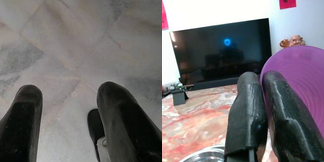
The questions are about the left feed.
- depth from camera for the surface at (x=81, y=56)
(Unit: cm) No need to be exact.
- Roughly 67 cm.
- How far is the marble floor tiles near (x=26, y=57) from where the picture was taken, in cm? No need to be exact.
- The camera is 68 cm from the marble floor tiles near (x=26, y=57).
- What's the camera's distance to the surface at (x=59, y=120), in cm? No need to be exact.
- It's about 65 cm away.
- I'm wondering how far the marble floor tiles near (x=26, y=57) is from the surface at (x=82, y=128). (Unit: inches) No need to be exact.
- It's about 13 in.
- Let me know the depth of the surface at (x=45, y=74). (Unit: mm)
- About 673 mm.
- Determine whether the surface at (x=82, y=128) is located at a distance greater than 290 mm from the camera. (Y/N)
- Y.
